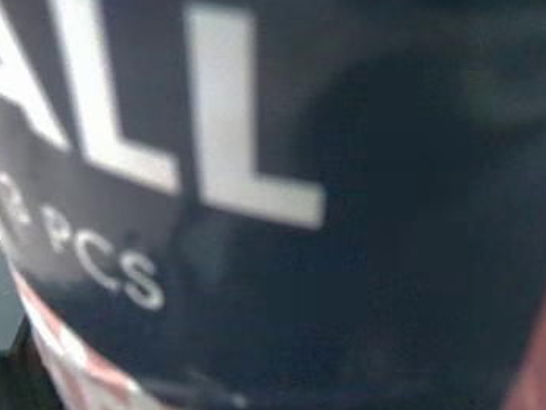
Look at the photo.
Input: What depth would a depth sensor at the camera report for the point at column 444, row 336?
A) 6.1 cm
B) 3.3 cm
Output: A) 6.1 cm
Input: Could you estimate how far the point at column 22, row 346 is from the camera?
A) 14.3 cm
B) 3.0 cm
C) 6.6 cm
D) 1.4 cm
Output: C) 6.6 cm
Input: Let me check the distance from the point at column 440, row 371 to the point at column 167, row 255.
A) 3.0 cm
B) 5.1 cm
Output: A) 3.0 cm
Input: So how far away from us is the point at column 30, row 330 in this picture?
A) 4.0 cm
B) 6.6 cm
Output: B) 6.6 cm
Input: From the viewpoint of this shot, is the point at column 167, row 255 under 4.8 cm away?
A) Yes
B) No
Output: B) No
